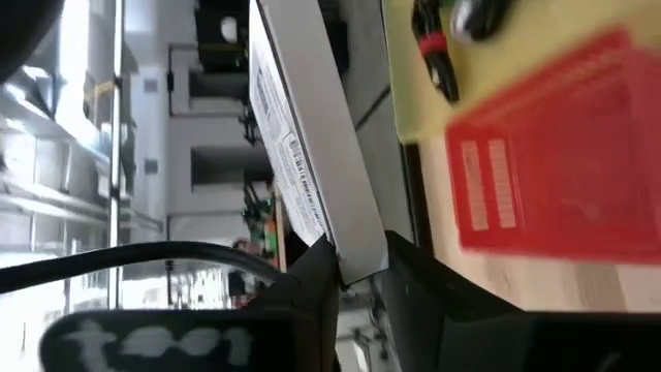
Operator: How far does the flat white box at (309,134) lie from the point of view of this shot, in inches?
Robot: The flat white box at (309,134) sits about 3.3 in away.
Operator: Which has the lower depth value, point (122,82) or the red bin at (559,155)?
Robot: That would be the red bin at (559,155).
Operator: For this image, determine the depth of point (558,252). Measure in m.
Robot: Around 0.192 m.
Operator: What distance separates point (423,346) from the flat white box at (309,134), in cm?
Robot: About 5.4 cm apart.
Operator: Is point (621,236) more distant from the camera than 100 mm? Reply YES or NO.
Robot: YES
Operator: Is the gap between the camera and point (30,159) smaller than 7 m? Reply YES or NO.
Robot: YES
